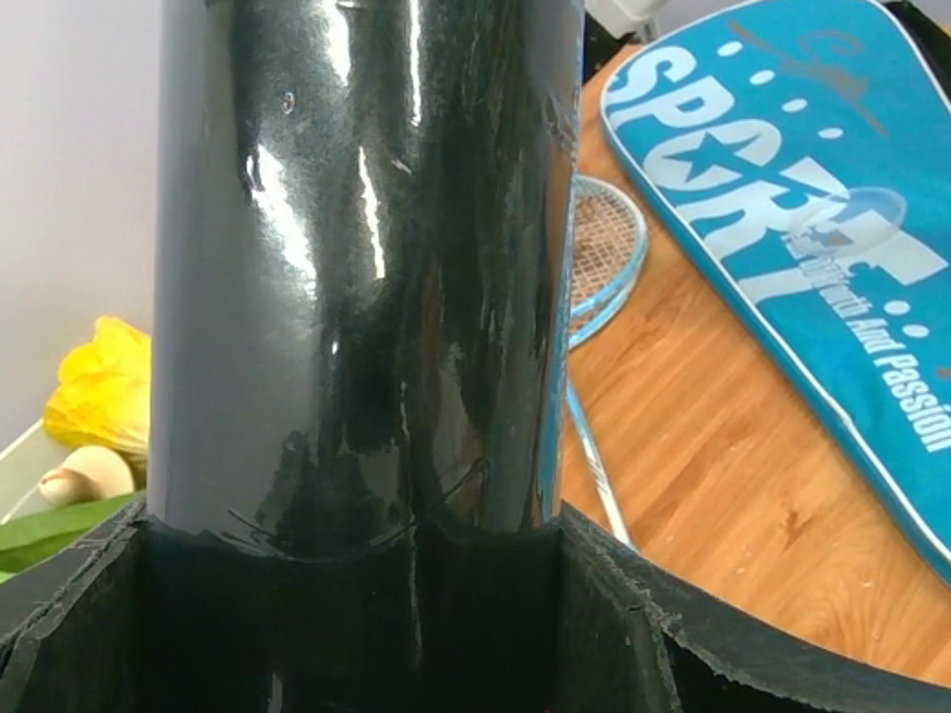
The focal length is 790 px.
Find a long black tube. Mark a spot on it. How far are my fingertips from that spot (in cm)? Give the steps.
Where the fingertips would meet: at (352, 512), depth ≈ 14.9 cm
Long black tube: at (370, 90), depth ≈ 9.3 cm
Forward = object depth − fingertip depth = 9.3 − 14.9 = -5.6 cm
Right of the fingertips ≈ 0.3 cm
Down from the fingertips ≈ -5.6 cm
Total distance = √(forward² + right² + down²) = √((-5.6)² + 0.3² + (-5.6)²) = 7.9 cm
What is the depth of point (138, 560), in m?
0.121
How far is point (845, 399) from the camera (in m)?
0.414
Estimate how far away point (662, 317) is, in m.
0.548
